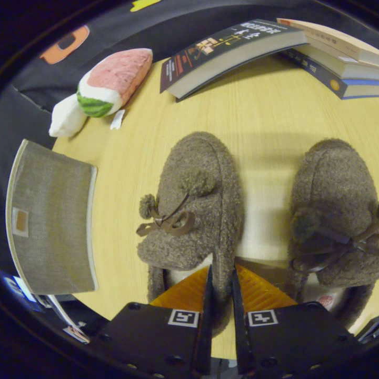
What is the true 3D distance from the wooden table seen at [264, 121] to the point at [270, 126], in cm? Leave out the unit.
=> 1.2
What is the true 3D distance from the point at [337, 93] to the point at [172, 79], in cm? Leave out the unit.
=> 27.1
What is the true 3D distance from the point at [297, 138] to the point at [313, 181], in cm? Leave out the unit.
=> 9.9
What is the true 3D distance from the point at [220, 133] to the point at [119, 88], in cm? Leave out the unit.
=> 25.1
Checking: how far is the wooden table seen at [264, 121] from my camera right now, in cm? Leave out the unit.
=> 18.7
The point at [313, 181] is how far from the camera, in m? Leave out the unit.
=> 0.097
